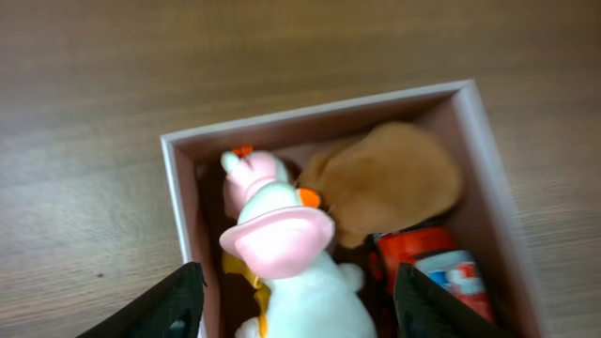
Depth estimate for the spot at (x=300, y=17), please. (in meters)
0.290 m

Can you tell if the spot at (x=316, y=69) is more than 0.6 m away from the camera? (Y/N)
N

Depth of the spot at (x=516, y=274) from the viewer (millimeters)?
187 mm

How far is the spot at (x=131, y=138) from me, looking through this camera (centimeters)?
25.2 cm

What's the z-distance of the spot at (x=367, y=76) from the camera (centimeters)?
28.8 cm

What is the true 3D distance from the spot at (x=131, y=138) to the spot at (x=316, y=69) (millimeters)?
172 mm

